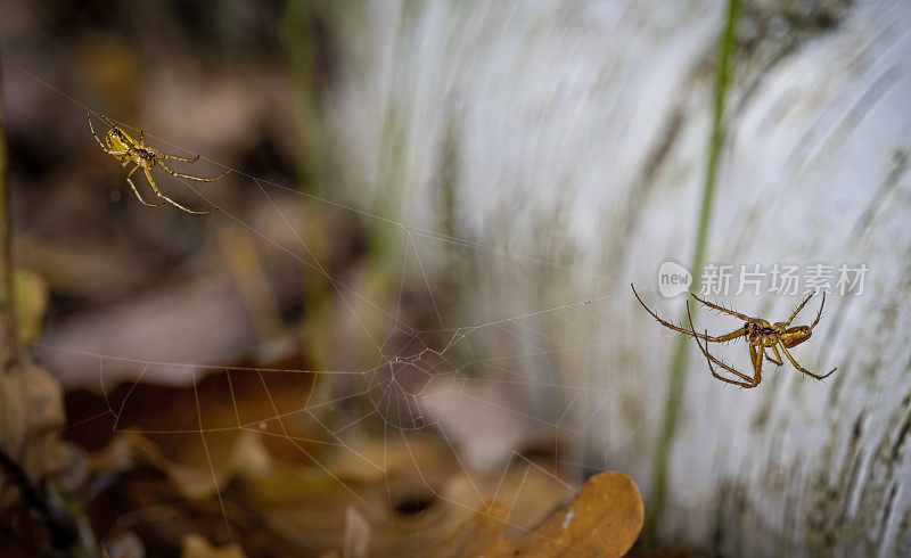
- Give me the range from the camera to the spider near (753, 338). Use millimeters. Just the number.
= 58
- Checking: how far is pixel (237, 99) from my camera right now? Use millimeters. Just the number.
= 70
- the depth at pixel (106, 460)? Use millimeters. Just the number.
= 71
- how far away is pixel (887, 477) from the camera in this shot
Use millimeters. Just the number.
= 57
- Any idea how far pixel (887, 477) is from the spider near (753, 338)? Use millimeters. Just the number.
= 17
